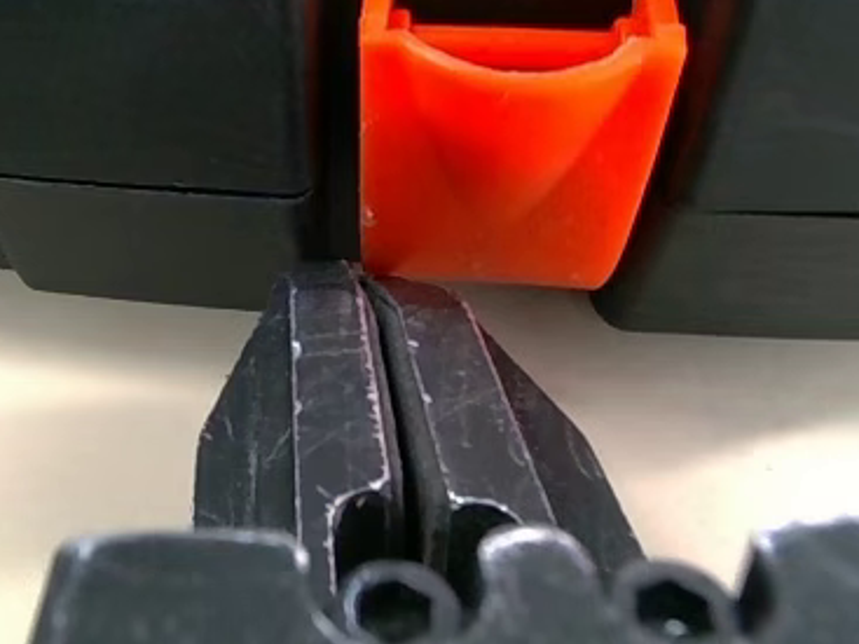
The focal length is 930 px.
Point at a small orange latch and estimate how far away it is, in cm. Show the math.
Position in the image: (509, 141)
Edge pixels: (362, 124), (662, 134)
Size in pixels = √((662 − 362)² + (134 − 124)²) = 300 px
Physical size ≈ 2.6 cm
Distance from the camera = focal length × physical size / size in pixels = 930 × 2.6 / 300 = 8.1 cm
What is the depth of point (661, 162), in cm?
9.1
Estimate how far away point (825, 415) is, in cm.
10.7
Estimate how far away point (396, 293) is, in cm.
9.0
